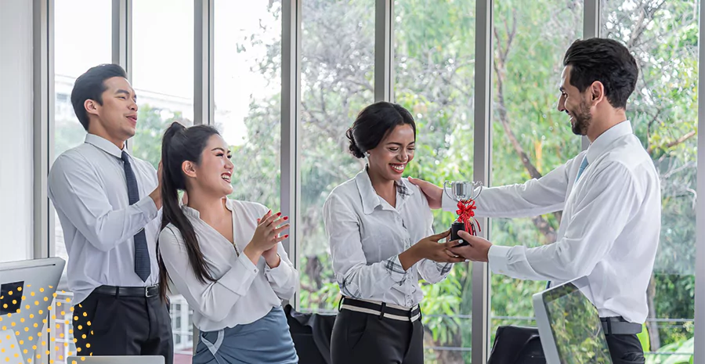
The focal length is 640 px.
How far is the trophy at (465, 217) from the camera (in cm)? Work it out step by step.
Edge pixels: (463, 181), (461, 246)
Actual size ≈ 23.6 cm
Size in the image = √((463 − 461)² + (246 − 181)²) = 65 px
Depth = focal length × actual size ÷ size in the image = 640 × 23.6 ÷ 65 = 232.4 cm
